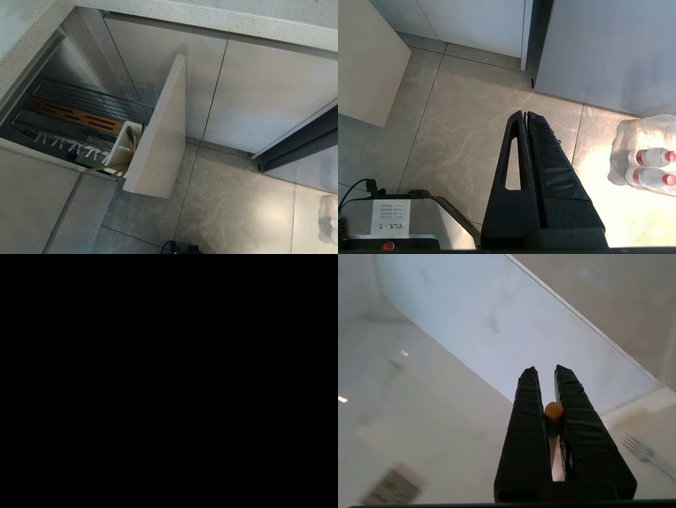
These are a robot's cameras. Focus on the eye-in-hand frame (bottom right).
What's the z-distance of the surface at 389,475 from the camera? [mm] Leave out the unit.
594
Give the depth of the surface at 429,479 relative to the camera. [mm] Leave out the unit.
613
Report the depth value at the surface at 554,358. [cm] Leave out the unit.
54.4
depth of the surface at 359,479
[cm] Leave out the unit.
57.5
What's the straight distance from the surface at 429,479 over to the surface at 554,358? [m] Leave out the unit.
0.448
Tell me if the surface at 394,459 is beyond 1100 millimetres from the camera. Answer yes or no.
no
